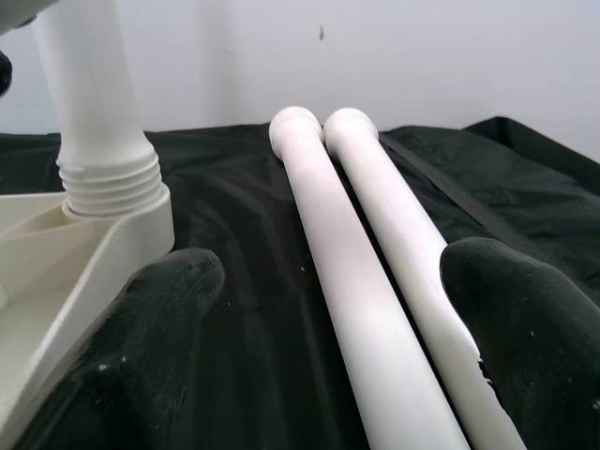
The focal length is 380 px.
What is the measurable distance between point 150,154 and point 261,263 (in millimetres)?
90

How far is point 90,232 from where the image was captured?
201mm

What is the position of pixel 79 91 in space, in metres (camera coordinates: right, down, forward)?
(-0.107, -0.062, 0.183)

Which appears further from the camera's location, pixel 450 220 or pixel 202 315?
pixel 450 220

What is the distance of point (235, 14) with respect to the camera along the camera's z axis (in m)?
0.370

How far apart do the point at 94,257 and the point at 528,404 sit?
169 mm

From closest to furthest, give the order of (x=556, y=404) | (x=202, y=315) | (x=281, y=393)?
(x=556, y=404) < (x=202, y=315) < (x=281, y=393)

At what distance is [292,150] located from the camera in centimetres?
29.0

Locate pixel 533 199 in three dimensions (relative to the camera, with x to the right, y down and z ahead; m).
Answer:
(0.176, -0.015, 0.287)

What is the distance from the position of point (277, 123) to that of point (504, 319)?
28.5 centimetres

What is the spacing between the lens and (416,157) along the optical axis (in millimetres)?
370

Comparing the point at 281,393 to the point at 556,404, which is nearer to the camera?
the point at 556,404

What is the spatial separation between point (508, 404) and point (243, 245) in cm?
18.0

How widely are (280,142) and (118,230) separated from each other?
6.09 inches

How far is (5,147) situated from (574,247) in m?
0.440

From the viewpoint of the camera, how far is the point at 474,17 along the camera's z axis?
1.287 ft

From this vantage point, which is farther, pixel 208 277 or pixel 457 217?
pixel 457 217

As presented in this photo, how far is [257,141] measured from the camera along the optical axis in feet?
1.254

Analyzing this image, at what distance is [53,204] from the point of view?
0.225m

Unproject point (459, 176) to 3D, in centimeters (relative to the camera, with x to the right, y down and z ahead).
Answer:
(13.7, -3.7, 32.8)

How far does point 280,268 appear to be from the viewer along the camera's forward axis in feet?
0.705

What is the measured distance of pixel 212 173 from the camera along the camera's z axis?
31.3 cm

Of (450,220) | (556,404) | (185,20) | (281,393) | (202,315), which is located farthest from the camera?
(185,20)
